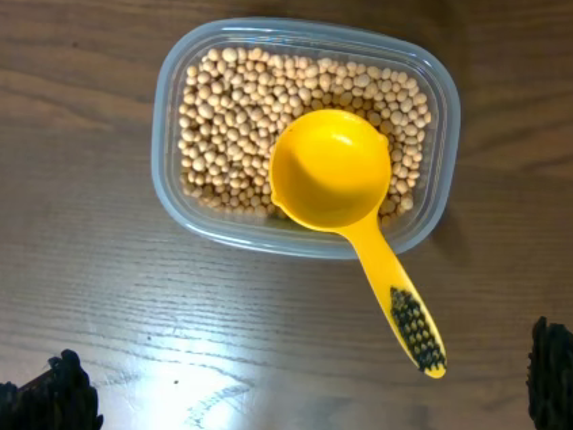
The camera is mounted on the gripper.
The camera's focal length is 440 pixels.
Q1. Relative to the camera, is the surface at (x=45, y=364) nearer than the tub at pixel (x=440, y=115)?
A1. no

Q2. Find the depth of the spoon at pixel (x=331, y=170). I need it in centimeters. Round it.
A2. Maybe 24 centimeters.

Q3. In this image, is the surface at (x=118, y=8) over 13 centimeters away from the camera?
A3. yes

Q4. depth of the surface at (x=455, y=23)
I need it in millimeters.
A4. Its depth is about 290 millimeters.

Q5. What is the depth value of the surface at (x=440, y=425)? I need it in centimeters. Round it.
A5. Looks like 33 centimeters.

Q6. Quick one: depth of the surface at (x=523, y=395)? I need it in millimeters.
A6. The surface at (x=523, y=395) sits about 324 millimeters away.

